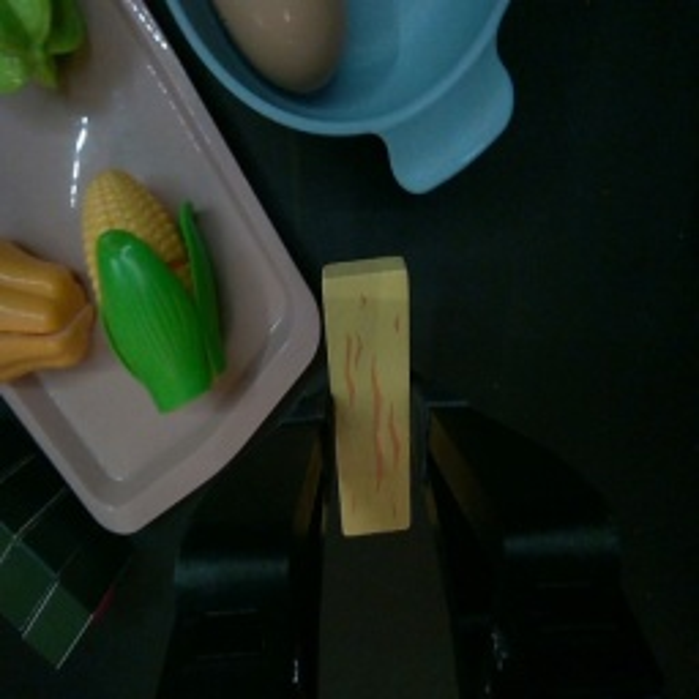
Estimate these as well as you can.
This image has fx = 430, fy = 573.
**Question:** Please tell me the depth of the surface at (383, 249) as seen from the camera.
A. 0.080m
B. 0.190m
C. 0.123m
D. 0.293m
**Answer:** B. 0.190m

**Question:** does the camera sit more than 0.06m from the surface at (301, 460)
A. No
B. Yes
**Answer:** B. Yes

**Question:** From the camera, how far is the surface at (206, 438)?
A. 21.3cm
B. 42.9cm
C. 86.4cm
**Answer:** A. 21.3cm

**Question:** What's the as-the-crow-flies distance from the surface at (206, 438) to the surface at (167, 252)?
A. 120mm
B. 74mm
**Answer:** B. 74mm

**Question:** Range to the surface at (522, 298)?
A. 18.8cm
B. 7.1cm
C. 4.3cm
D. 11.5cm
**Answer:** A. 18.8cm

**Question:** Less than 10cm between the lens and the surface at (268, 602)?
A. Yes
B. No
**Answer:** A. Yes

